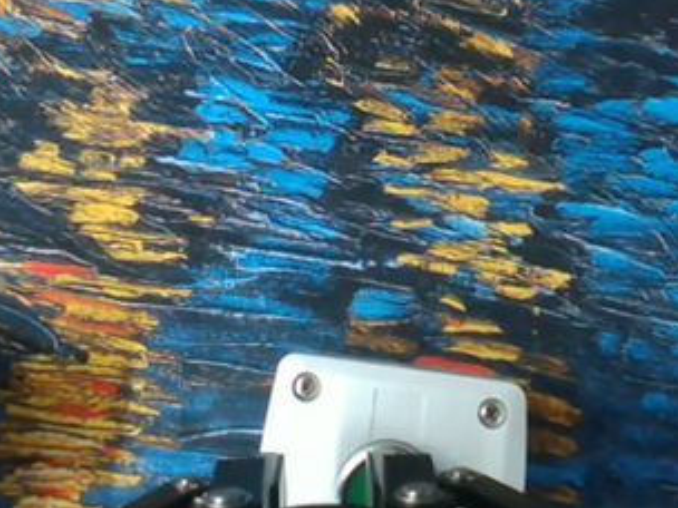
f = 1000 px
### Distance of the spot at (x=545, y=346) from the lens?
It's 35.4 centimeters away.

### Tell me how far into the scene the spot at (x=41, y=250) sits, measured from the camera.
About 36.6 centimeters.

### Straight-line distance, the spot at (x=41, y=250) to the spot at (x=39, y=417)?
That's roughly 5.9 centimeters.

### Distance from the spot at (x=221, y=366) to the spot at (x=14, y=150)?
Roughly 11.1 centimeters.

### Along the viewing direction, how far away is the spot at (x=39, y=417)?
It's 36.0 centimeters away.

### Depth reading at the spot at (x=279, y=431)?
Maybe 28.6 centimeters.

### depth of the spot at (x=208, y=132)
I'd say 36.7 centimeters.

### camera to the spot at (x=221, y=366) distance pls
It's 35.9 centimeters away.

